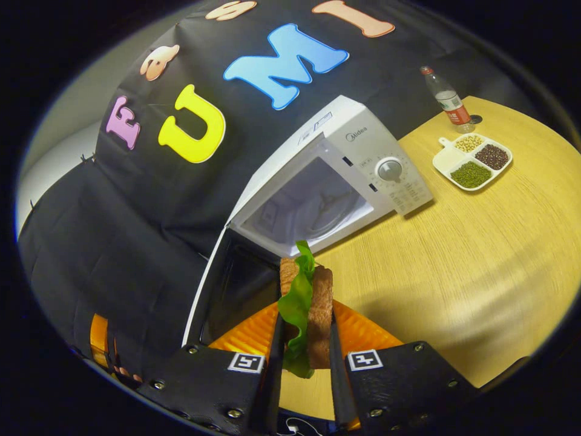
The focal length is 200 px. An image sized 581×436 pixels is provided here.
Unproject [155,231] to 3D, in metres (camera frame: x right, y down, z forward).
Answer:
(-0.839, 0.085, 0.989)

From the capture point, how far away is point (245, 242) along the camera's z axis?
44.8 cm

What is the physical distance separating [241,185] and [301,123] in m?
0.36

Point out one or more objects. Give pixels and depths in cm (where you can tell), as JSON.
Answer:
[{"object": "white microwave", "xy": [364, 164], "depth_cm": 27.8}, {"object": "wooden table", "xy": [488, 260]}, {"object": "drink bottle", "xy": [446, 100]}]

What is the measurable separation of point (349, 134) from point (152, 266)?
1410 mm

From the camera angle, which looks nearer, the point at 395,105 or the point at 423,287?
the point at 423,287

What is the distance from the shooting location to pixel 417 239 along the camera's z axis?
0.29 m

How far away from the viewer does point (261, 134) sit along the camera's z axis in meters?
0.60

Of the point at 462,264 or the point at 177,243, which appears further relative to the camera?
the point at 177,243

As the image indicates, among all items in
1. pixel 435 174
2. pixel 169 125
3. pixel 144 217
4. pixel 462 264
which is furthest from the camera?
pixel 144 217

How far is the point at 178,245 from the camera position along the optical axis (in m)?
1.03

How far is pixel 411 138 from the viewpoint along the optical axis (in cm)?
48.4

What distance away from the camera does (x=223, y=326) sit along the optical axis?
0.879ft

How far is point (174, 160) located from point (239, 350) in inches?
33.85

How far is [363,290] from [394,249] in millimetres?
106

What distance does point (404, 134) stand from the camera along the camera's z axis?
20.25 inches

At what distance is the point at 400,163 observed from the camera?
0.26 m

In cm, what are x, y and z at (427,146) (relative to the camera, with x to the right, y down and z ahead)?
(37.3, -22.7, 40.4)
